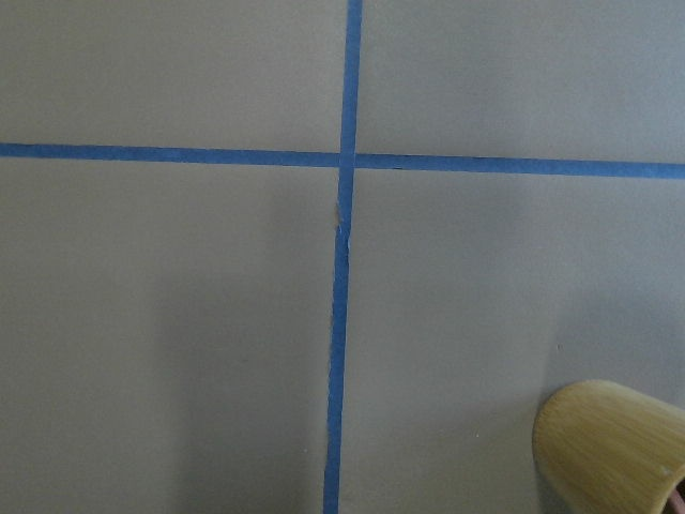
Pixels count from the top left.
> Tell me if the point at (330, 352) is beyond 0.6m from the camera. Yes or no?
No.
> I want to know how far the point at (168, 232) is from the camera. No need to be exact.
~0.34m.
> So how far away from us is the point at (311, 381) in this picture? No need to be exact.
~0.33m.
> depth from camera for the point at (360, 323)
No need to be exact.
~0.33m.
